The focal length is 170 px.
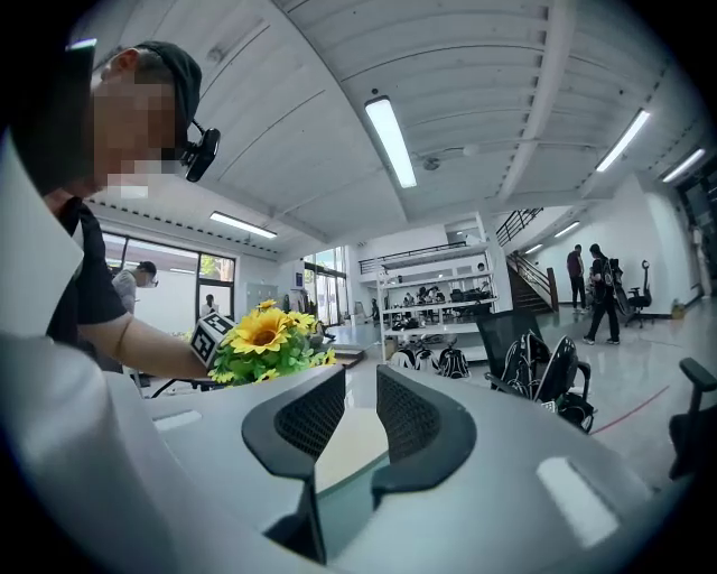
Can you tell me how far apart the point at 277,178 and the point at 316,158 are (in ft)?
2.116

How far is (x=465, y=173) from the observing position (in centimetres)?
204.6

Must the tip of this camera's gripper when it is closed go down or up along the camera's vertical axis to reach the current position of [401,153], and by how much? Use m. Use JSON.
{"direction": "up", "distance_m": 1.308}

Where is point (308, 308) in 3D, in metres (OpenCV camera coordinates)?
(-1.536, 0.782, 4.958)

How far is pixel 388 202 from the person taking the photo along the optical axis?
2824 millimetres

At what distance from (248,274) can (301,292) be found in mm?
1680

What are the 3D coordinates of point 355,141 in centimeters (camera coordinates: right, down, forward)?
(-4.4, -157.0, 156.8)

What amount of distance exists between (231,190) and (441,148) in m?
2.873

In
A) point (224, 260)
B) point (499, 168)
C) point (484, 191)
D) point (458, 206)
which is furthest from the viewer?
point (224, 260)

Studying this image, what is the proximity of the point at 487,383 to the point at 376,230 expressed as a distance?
331.6cm

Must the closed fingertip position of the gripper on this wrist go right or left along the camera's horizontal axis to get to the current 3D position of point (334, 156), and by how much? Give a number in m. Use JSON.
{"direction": "left", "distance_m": 0.297}

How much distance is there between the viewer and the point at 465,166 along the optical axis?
1.910 meters

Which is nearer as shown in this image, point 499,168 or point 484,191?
point 499,168

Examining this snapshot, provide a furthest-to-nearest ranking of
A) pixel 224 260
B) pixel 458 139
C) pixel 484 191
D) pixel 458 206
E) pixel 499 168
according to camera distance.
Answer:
pixel 224 260
pixel 458 206
pixel 484 191
pixel 499 168
pixel 458 139

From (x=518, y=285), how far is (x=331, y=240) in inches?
252.39

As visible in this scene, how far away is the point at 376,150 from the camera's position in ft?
5.039

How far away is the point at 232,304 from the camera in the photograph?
3.703m

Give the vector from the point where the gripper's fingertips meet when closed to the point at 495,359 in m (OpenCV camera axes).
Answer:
(0.814, 0.400, 0.690)

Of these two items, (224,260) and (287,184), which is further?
(224,260)

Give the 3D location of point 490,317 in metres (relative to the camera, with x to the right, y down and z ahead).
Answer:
(0.837, 0.224, 0.921)

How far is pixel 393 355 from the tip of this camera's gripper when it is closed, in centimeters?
253.8

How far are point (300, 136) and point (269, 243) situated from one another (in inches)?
128.90

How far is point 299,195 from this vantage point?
2416 millimetres

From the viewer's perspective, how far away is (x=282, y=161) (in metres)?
1.709

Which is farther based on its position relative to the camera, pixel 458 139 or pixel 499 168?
pixel 499 168

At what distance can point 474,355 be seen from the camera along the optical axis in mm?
2199

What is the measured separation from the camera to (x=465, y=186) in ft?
7.738
